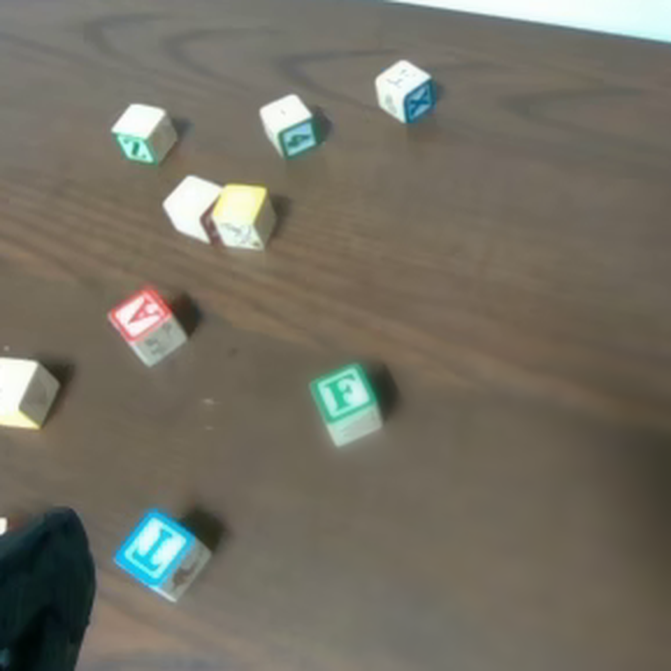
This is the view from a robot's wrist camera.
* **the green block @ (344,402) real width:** 3.3 centimeters
